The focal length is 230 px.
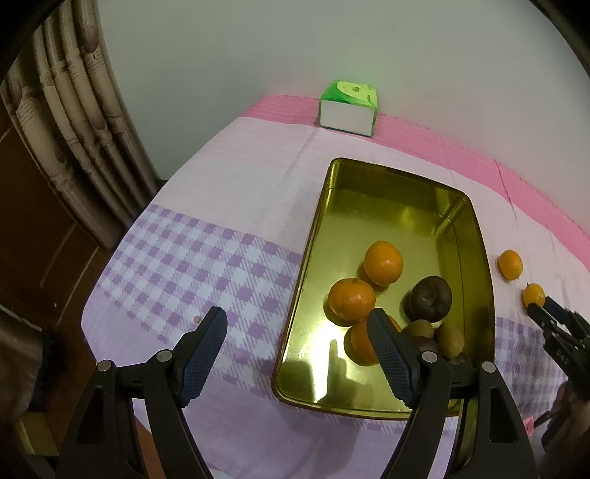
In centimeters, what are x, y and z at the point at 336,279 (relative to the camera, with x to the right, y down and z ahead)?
(3.7, 2.8, 20.6)

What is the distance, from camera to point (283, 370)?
0.16 m

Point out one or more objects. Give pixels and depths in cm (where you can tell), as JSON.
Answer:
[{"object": "dark brown fruit", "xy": [430, 297], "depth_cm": 16.9}, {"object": "gold tin tray", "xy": [317, 236]}]

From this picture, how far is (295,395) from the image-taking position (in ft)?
0.50

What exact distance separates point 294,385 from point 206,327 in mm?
107

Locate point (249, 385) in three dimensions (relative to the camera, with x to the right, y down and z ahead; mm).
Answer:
(-37, 110, 157)

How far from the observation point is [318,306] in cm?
19.2

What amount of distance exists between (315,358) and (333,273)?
0.08 metres

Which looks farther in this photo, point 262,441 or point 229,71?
point 229,71

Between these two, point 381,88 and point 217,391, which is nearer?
point 217,391

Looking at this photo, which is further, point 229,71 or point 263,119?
point 229,71

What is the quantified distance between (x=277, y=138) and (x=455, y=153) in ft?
1.13

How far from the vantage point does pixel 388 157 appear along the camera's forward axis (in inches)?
12.28

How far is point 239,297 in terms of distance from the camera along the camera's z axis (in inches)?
7.74

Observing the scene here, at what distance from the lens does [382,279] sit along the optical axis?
184mm

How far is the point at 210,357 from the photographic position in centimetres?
8.5

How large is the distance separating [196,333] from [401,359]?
83 millimetres

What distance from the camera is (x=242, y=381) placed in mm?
158
